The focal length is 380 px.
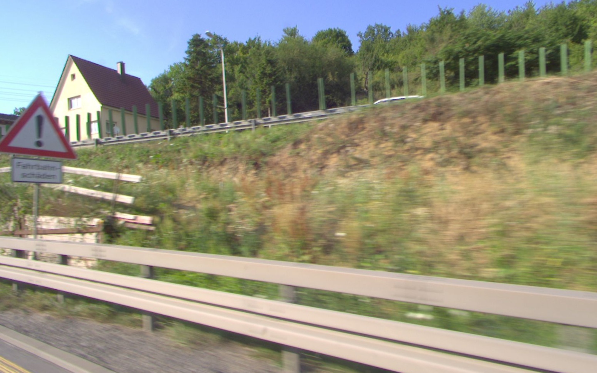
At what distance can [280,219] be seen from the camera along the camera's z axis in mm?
6472

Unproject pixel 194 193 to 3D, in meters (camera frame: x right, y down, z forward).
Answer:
(-2.61, 0.18, 9.73)

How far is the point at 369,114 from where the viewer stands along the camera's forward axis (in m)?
11.8

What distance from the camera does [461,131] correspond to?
9905 millimetres

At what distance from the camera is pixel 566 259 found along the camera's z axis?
4498mm

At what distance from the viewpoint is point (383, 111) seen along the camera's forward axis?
11.6 meters

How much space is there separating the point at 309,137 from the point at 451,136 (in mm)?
4587

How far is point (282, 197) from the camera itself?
704cm

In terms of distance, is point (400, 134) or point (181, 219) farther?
point (400, 134)

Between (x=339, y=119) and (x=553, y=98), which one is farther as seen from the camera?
(x=339, y=119)

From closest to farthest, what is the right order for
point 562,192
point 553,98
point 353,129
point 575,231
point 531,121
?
point 575,231, point 562,192, point 531,121, point 553,98, point 353,129

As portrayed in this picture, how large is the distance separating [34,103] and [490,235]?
25.0 ft

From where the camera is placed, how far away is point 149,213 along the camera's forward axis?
9.31 meters

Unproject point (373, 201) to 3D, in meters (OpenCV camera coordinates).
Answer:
(1.22, 0.23, 6.02)

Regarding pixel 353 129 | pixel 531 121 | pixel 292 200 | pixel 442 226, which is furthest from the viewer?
pixel 353 129

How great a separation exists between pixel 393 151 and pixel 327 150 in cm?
226

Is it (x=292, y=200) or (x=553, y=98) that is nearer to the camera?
(x=292, y=200)

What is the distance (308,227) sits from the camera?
6735 mm

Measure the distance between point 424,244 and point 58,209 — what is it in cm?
840

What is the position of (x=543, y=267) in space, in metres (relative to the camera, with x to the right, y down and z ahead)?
(3.08, 0.98, 4.55)

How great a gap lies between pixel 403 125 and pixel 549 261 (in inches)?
267

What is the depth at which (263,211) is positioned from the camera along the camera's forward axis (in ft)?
23.7

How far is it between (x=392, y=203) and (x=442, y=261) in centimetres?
126
